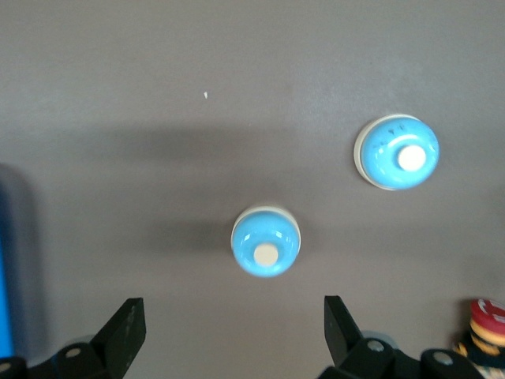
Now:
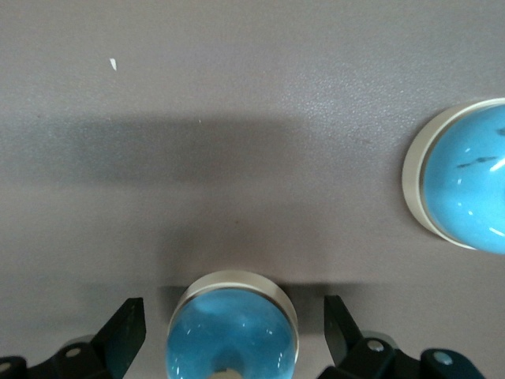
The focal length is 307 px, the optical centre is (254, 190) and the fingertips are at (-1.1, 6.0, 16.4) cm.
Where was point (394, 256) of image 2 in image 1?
[351, 196]
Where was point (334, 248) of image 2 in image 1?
[318, 193]
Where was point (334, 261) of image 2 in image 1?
[319, 200]
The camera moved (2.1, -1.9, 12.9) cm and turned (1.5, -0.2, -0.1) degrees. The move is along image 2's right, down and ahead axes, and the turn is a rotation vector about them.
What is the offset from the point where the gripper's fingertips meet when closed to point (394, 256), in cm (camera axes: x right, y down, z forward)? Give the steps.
Match in image 1: (351, 196)
Lens distortion: small
Corrected for the turn = (351, 196) rotated by (-1.5, 0.2, 0.1) degrees = (352, 204)
Disparity in y = 204 - 256 = -52 px
Pixels from centre = 204 - 190 = 14 px
Depth = (focal length * move down - pixels from centre * move ahead) / disparity = (307 * (-1.9) - 14 * 12.9) / (-52) = (-583.3 - 180.6) / (-52) = -763.9 / (-52) = 14.7 cm
Right of the camera = (x - centre x) * depth / focal length = (394 - 254) * 14.7 / 307 = 6.7 cm
Down from the camera = (y - centre y) * depth / focal length = (256 - 190) * 14.7 / 307 = 3.2 cm
Offset = (right, down, depth) - fingertips = (6.7, 3.2, 14.7) - (-1.1, 6.0, 16.4) = (7.8, -2.8, -1.7) cm
Between the fingers? no
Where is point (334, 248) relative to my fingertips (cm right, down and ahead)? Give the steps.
Match in image 1: (318, 193)
Lens distortion: small
Corrected for the turn = (318, 193) rotated by (-1.5, 0.2, 0.1) degrees = (319, 201)
Disparity in y = 201 - 248 = -47 px
Pixels from centre = 201 - 190 = 11 px
Depth = (focal length * move down - pixels from centre * move ahead) / disparity = (307 * (-1.9) - 11 * 12.9) / (-47) = (-583.3 - 141.9) / (-47) = -725.2 / (-47) = 15.4 cm
Right of the camera = (x - centre x) * depth / focal length = (334 - 254) * 15.4 / 307 = 4.0 cm
Down from the camera = (y - centre y) * depth / focal length = (248 - 190) * 15.4 / 307 = 2.9 cm
Offset = (right, down, depth) - fingertips = (4.0, 2.9, 15.4) - (-1.1, 6.0, 16.4) = (5.1, -3.1, -1.0) cm
Between the fingers? no
